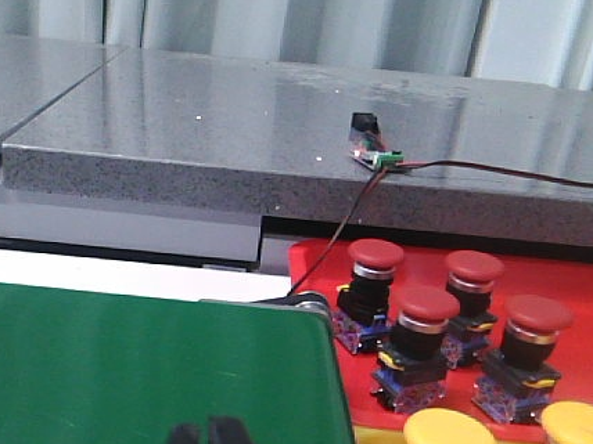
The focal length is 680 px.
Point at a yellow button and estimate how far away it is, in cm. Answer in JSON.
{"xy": [446, 439], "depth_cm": 28.7}
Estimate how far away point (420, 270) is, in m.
0.580
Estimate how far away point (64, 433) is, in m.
0.284
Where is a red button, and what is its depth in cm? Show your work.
Location: (532, 311)
Endpoints: (507, 313), (571, 313)
Span in the image = 571 − 507 = 64 px
Physical span ≈ 3.5 cm
Depth = focal length × physical span ÷ span in the image = 680 × 3.5 ÷ 64 = 37.2 cm
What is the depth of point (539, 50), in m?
1.086
